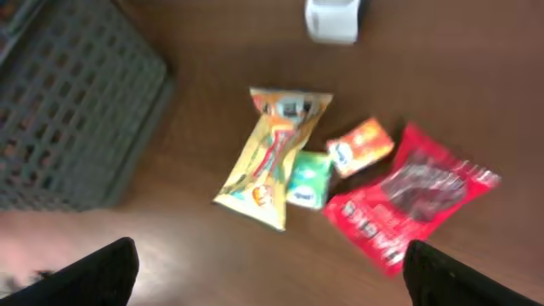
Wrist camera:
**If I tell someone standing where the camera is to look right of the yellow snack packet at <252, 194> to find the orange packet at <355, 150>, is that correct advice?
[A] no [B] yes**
B

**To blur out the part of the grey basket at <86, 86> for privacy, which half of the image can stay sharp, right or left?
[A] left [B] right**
B

